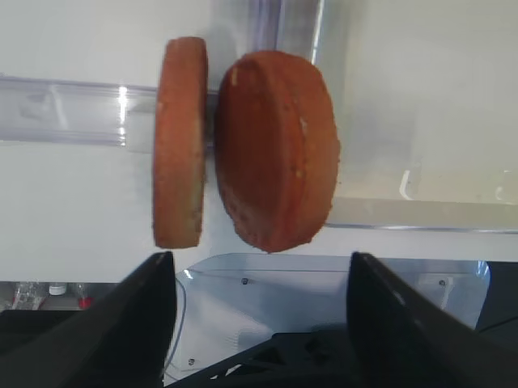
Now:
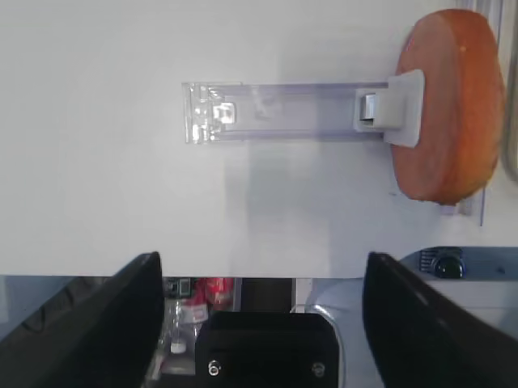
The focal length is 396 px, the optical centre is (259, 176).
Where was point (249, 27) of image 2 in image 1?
[4, 8]
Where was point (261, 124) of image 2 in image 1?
[29, 122]
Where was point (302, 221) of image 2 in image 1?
[87, 228]
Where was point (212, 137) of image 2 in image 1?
out of view
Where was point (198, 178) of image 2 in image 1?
out of view
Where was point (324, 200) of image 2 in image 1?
[111, 207]
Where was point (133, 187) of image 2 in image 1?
out of view
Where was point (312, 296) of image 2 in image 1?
hidden
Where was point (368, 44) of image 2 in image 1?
[152, 44]
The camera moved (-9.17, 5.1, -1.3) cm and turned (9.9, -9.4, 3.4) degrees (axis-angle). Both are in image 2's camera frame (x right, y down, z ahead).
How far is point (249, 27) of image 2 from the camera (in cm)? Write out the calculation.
In image 1: (4, 8)
Lens distortion: small
With the camera's turn undone = (4, 8) rotated by (-9.9, 9.4, -3.4) degrees = (91, 106)
Parallax in x = 91 - 249 = -158 px
Pixels from centre = 91 - 259 = -168 px
Depth = (focal length × move right - pixels from centre × move ahead) / parallax = (396 × (-9.17) - (-168) × (-1.3)) / (-158) = (-3631.32 - 218.4) / (-158) = -3849.72 / (-158) = 24.4 cm
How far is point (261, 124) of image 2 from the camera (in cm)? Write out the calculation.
In image 1: (29, 122)
Lens distortion: small
With the camera's turn undone = (29, 122) rotated by (-9.9, 9.4, -3.4) degrees = (109, 203)
Parallax in x = 109 - 261 = -152 px
Pixels from centre = 109 - 259 = -150 px
Depth = (focal length × move right - pixels from centre × move ahead) / parallax = (396 × (-9.17) - (-150) × (-1.3)) / (-152) = (-3631.32 - 195) / (-152) = -3826.32 / (-152) = 25.2 cm
